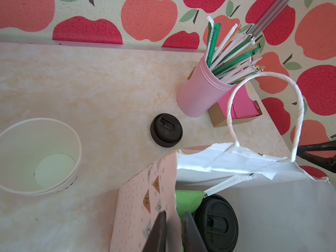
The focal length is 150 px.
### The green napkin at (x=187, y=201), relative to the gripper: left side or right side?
Right

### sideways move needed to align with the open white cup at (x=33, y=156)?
22.3 cm left

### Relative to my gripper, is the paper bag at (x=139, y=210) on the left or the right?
Left

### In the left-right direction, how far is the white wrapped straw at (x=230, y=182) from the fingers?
8.0 cm right

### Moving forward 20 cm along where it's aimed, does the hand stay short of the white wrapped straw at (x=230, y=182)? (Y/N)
N

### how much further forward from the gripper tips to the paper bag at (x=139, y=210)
Approx. 3.7 cm

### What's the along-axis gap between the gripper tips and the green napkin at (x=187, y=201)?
Approx. 9.5 cm

